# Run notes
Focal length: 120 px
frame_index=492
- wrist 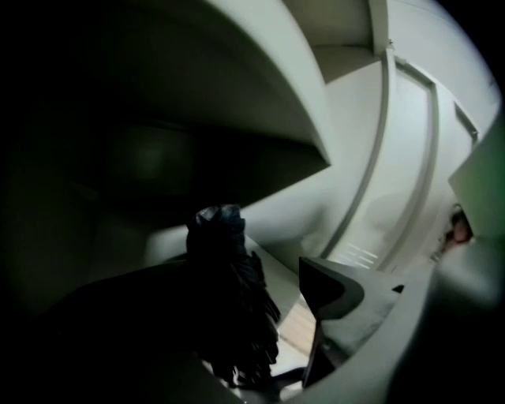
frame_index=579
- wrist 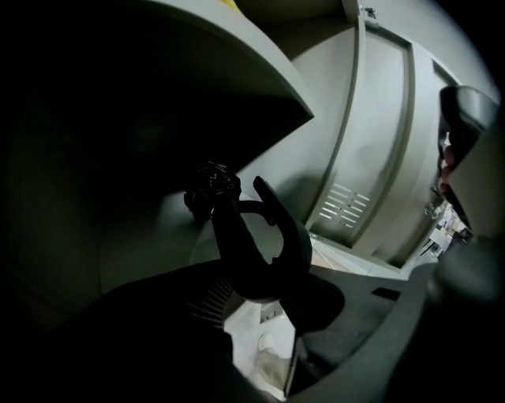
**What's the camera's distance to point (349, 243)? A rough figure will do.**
18 cm

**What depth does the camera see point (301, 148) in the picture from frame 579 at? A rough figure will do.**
19 cm

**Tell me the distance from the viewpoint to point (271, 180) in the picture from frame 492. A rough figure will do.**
22 cm

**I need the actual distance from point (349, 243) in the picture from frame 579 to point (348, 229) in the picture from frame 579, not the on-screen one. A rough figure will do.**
3 cm

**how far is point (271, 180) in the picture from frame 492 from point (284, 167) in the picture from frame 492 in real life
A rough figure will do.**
3 cm

